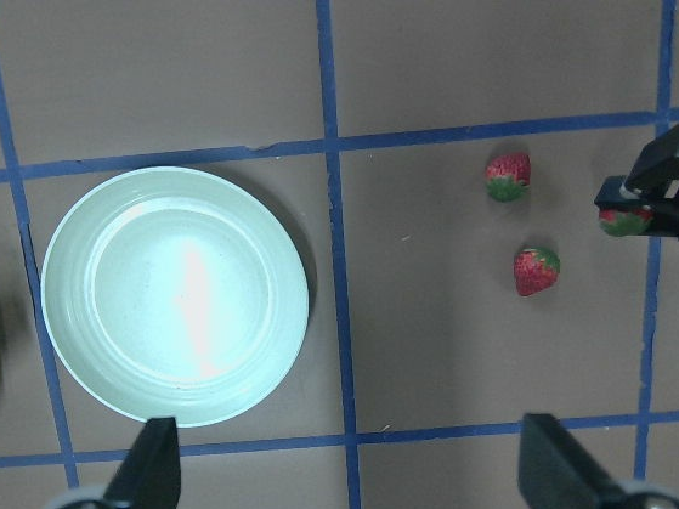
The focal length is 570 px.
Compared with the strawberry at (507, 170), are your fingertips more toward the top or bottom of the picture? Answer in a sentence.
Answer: The fingertips are closer to the bottom edge than the strawberry at (507, 170).
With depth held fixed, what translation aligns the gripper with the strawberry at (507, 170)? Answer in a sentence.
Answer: For a straight-on approach to the strawberry at (507, 170), shift the end effector 120 mm to the right and 71 mm up.
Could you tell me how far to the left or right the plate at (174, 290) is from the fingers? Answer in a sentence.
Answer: Seen from the wrist camera, the plate is offset from the fingertips by 120 mm to the left.
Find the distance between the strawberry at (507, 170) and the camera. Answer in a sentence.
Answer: The strawberry at (507, 170) sits 391 mm from the camera.
